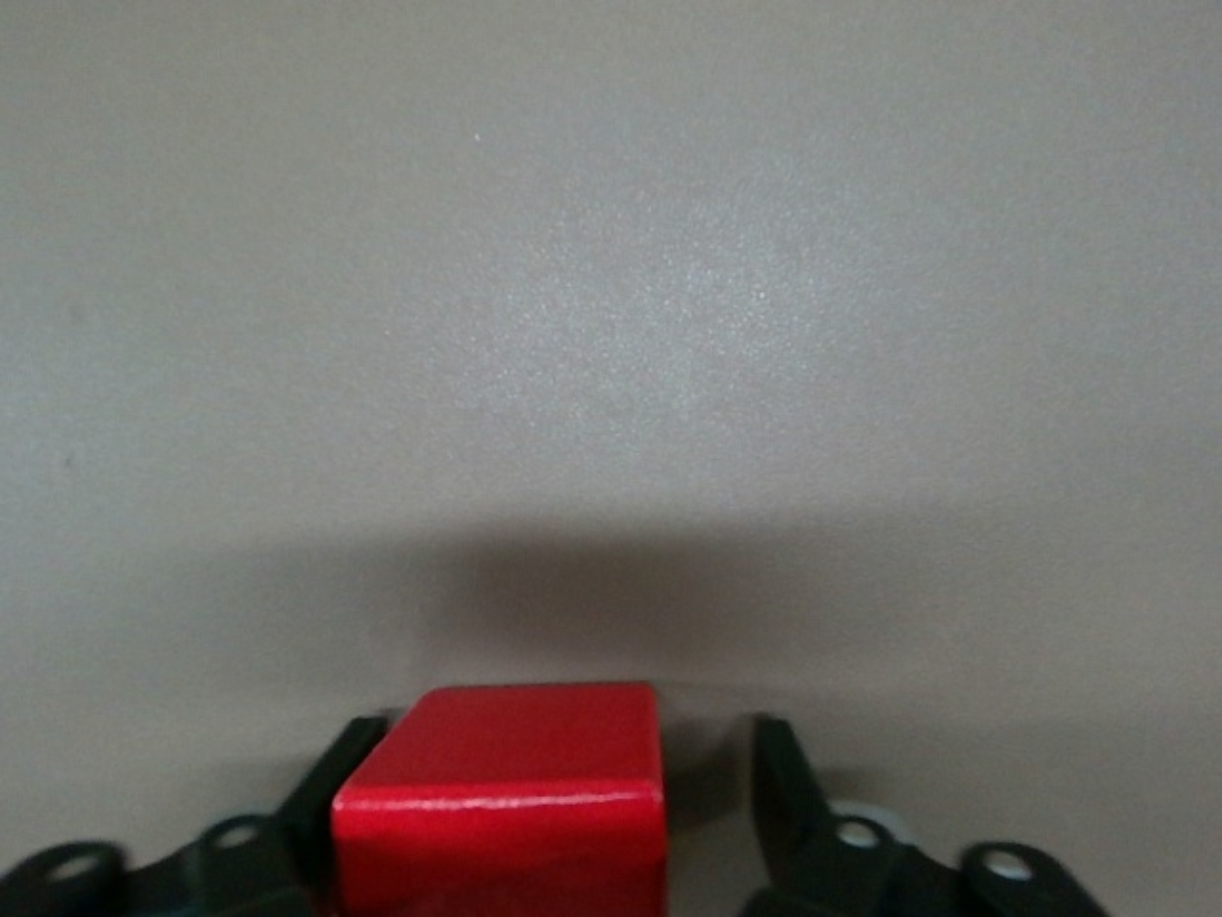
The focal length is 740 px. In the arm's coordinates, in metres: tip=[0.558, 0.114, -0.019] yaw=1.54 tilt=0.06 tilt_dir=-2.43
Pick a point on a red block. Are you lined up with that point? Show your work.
Red block: at (508, 791)
Where the gripper would land: (570, 746)
Error right in the picture ≈ -0.003 m
Error up in the picture ≈ 0.018 m (measured parallel to the ground, though from here the point appears below the landing spot)
Picture right, in the arm's axes = (cos(yaw), sin(yaw)) = (cos(1.54), sin(1.54)) = (0.031, 1.000)
Picture up, in the arm's axes = (-sin(yaw), cos(yaw)) = (-1.000, 0.031)
Move = error right × picture right + error up × picture up = -0.003 × (0.031, 1.000) + 0.018 × (-1.000, 0.031) = (-0.018, -0.002) m
Target = tip + move = (0.558, 0.114) + (-0.018, -0.002) = (0.540, 0.112) m
Distance to move = √((-0.018)² + (-0.002)²) = 0.018 m
Lined up (within 0.02 m)? 0.018 < 0.02, so yes
